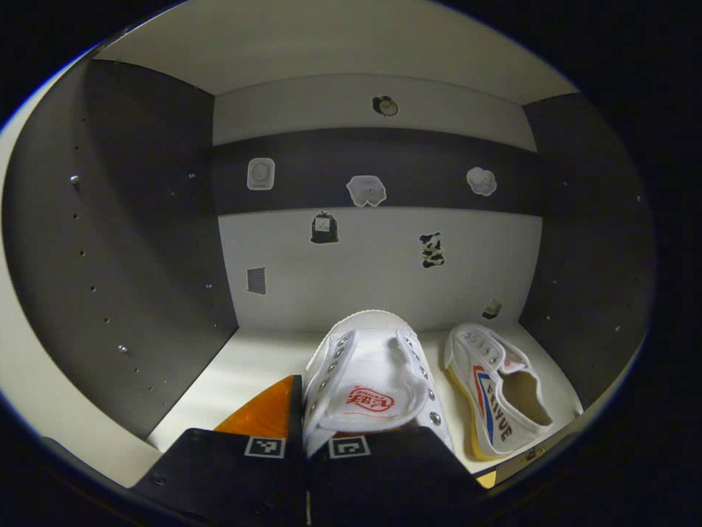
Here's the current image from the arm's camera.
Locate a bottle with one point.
I can't find the bottle in this picture.

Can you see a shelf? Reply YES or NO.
YES.

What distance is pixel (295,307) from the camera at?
Around 32.7 cm.

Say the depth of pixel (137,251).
Around 13.8 cm.

